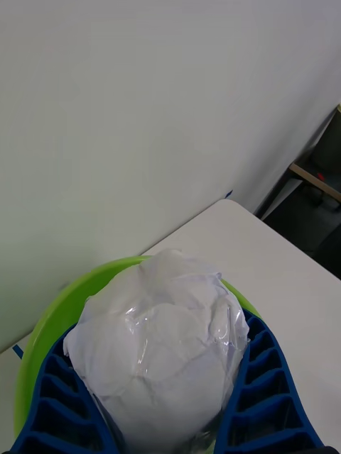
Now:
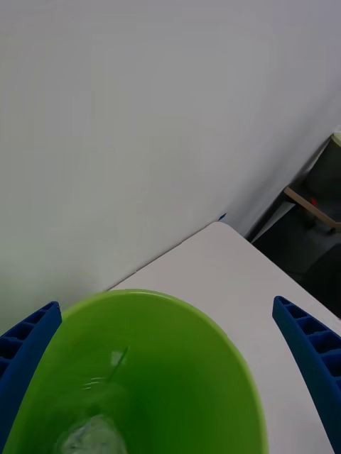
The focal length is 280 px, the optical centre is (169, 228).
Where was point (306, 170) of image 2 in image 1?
[312, 145]
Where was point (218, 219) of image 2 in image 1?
[225, 196]
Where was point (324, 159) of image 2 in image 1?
[330, 132]
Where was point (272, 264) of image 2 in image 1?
[281, 238]
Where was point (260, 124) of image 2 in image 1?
[263, 92]
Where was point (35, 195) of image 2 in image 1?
[40, 166]
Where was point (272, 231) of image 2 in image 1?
[279, 211]
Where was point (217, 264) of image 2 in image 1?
[226, 240]
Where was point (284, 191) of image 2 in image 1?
[290, 168]
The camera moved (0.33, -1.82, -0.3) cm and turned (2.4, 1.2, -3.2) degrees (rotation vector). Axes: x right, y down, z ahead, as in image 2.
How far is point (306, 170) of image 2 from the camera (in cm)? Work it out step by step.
In image 1: (312, 145)
Lens distortion: small
Without the rotation = (312, 145) rotated by (-2.4, -1.2, 3.2) degrees = (307, 166)
Shift in y = 166 - 170 = -4 px, too small to triangulate
Depth by eye: about 130.4 cm
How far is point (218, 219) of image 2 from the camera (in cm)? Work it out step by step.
In image 1: (225, 196)
Lens distortion: small
Without the rotation = (225, 196) rotated by (-2.4, -1.2, 3.2) degrees = (220, 211)
Shift in y = 211 - 219 = -8 px, too small to triangulate
Depth by eye: about 69.9 cm
